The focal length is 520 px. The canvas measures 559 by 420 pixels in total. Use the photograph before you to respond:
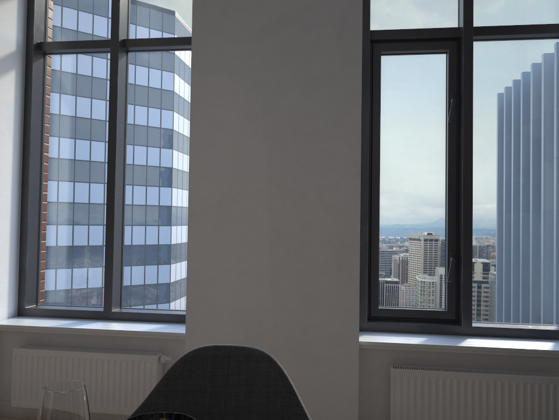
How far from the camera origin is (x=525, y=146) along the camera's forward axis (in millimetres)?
3226

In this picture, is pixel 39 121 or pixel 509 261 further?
pixel 39 121

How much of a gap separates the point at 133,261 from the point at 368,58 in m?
2.07

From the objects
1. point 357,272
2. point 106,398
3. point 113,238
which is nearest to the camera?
point 357,272

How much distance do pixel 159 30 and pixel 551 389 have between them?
3.28m

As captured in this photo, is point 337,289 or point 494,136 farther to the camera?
point 494,136

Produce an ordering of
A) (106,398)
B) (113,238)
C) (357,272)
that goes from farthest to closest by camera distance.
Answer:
(113,238) > (106,398) > (357,272)

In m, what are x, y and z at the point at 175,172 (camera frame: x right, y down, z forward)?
(-0.71, -0.26, 3.54)

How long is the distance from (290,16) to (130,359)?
2.23m

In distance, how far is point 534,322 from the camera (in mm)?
3190

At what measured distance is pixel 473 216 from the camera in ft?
10.7

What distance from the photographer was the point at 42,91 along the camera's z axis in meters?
3.68

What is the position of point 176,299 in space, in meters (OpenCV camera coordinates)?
(-0.70, 0.61, 3.51)

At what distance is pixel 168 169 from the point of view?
3.55 meters

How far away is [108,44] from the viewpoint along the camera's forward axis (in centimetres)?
356

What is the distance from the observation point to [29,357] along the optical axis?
3.19 m

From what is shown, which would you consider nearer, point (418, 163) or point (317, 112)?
point (317, 112)

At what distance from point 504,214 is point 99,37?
2.98m

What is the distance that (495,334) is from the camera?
310 centimetres

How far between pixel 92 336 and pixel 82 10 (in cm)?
226

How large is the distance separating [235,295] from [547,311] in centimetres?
192

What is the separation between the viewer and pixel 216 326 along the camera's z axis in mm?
2992

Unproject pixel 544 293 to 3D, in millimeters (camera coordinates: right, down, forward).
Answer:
(1631, 512, 3188)
